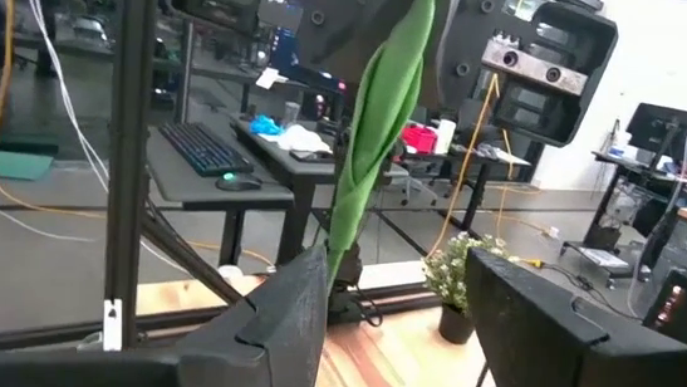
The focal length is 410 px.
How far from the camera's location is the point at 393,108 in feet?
0.355

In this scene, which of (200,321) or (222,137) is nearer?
(200,321)

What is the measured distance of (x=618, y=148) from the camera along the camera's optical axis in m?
3.158

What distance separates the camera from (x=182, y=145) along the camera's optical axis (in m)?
1.296

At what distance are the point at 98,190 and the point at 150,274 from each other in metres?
1.162

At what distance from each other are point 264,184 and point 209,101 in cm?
250.1

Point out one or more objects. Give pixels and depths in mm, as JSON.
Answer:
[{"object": "green stem", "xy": [376, 128], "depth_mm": 110}]

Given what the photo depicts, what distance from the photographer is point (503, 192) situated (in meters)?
4.766

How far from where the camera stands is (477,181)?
11.191ft

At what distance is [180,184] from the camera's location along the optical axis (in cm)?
108.5

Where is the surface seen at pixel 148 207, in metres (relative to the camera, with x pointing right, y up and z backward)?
(-0.264, -0.020, -0.565)

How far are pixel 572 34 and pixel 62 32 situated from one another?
3512 mm

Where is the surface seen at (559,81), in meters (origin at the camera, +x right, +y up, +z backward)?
(0.092, 0.048, -0.168)

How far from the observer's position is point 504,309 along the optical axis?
0.081 meters

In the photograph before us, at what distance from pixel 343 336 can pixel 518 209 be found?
13.410ft

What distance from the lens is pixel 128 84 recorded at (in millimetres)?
477

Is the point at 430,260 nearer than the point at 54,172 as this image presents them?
Yes
